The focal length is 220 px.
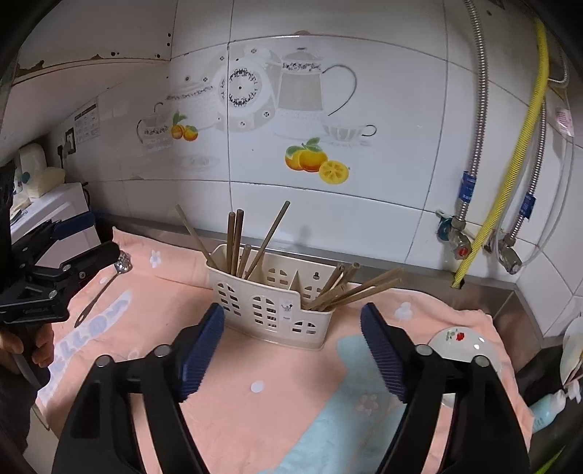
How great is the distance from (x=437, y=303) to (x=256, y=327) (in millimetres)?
338

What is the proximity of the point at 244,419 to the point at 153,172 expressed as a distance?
0.489 metres

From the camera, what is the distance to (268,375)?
31.2 cm

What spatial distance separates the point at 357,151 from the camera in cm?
29.5

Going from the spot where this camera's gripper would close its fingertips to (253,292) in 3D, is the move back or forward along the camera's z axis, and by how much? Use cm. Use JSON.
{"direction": "forward", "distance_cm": 17.1}

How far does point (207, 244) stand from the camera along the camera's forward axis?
42.7cm

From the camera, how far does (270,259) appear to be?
13.59 inches

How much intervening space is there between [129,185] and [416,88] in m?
0.615

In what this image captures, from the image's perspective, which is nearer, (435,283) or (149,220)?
(435,283)

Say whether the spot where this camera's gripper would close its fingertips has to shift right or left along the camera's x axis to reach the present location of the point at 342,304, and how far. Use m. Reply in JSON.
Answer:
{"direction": "right", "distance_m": 0.066}

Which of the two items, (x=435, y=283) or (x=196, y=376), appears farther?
(x=435, y=283)

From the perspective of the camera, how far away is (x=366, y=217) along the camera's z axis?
350 mm

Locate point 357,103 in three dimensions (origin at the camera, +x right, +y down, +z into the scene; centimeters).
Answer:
(9.3, -20.1, 25.6)

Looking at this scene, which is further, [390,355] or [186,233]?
[186,233]

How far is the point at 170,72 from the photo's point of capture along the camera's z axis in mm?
268

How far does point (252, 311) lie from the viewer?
13.03 inches

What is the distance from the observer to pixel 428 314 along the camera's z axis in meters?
0.368

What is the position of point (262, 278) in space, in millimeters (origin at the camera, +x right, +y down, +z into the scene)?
(-46, 50, 365)

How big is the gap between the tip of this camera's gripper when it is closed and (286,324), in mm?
213

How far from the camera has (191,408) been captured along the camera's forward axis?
248 millimetres

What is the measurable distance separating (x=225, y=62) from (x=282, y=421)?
547 millimetres

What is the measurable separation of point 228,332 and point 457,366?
0.377 meters

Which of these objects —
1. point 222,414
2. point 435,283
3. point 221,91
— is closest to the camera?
point 222,414

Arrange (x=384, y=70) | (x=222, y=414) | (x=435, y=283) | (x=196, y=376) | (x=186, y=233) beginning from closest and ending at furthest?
(x=196, y=376), (x=384, y=70), (x=222, y=414), (x=435, y=283), (x=186, y=233)

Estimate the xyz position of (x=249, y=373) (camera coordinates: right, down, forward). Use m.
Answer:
(-0.066, 0.199, 0.313)

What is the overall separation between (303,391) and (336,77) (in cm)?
46.0

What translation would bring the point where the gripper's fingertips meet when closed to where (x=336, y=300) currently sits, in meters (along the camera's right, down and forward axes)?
(0.060, 0.034, 0.161)
